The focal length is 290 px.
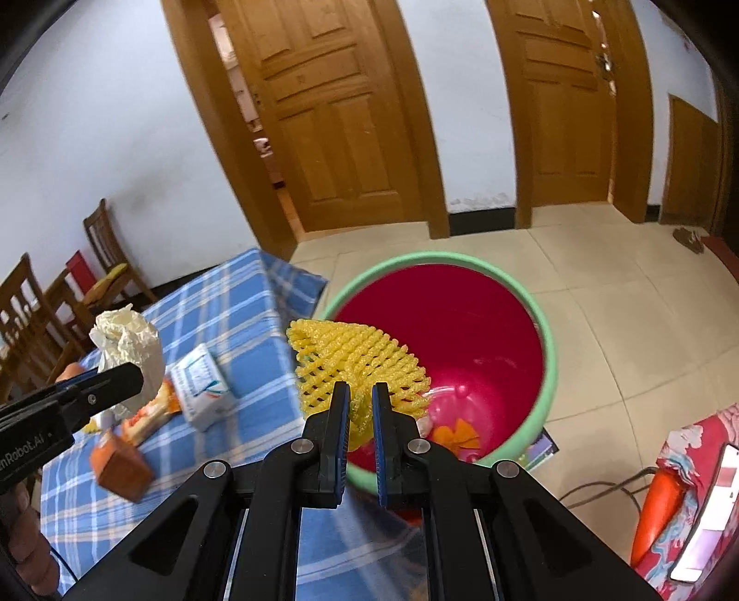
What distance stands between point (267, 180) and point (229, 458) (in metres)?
1.525

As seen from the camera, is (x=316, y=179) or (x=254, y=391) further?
(x=316, y=179)

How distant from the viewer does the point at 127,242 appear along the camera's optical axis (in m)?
1.417

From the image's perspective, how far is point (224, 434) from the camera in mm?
204

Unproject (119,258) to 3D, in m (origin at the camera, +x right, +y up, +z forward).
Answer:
(-1.585, 0.377, 1.331)

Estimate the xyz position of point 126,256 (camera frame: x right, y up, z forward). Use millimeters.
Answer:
(-1554, 395, 1367)

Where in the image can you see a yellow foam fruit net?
[356,363]

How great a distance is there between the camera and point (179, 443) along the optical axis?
0.205 metres

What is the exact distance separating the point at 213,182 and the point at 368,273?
1.315m

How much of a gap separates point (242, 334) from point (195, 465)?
151 mm

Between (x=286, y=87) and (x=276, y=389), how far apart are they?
1.563 meters

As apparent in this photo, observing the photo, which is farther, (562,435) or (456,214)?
(456,214)

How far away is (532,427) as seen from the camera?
0.525 feet

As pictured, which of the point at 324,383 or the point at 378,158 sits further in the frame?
the point at 378,158

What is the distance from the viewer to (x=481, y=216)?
1.230 m

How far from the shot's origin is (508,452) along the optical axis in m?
0.155

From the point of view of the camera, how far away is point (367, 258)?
1381 mm

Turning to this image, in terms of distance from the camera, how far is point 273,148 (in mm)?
1390
